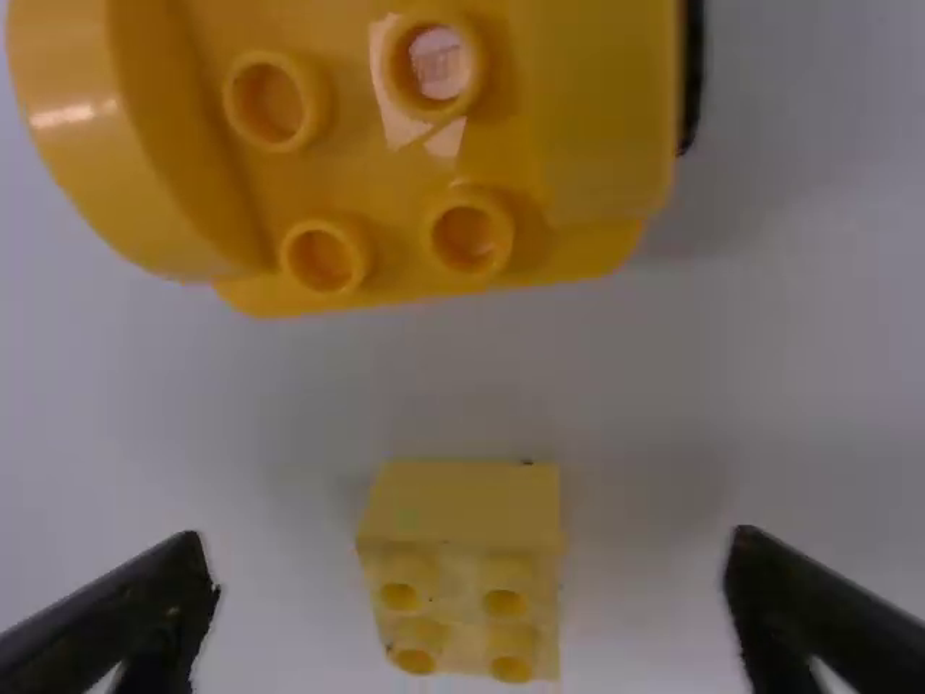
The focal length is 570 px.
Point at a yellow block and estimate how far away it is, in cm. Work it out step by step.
Location: (460, 542)
Opposite edges: (364, 572), (558, 572)
Apparent span = 558 - 364 = 194 px
Actual span ≈ 3.0 cm
Depth = focal length · actual span / apparent span = 570 · 3.0 / 194 = 8.8 cm
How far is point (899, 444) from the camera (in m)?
0.087
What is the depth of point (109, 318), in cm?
9.9
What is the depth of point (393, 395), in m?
0.098
